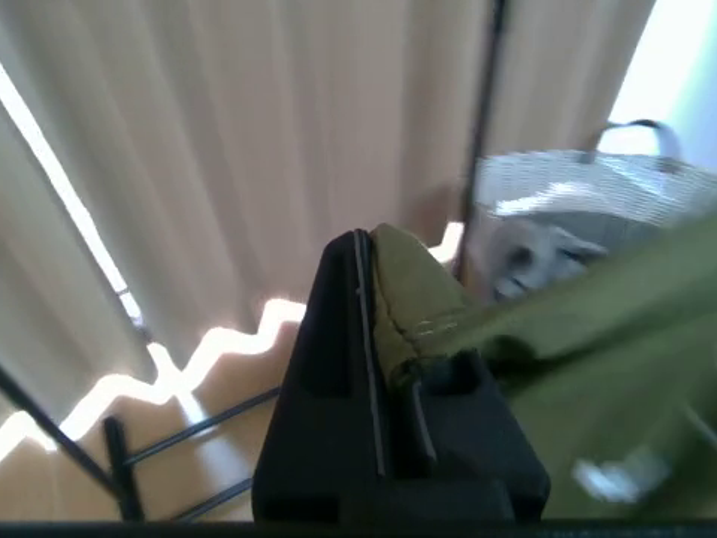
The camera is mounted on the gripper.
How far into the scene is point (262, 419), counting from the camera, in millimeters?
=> 1053 mm from the camera.
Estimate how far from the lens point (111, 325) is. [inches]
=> That's 37.4 in.
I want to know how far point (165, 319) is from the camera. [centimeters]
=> Close to 101.9 cm.
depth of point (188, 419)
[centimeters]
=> The camera is 105.7 cm from point (188, 419).
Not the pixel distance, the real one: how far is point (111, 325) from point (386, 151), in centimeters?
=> I'd say 65.4 cm.
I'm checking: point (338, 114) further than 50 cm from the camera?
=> Yep
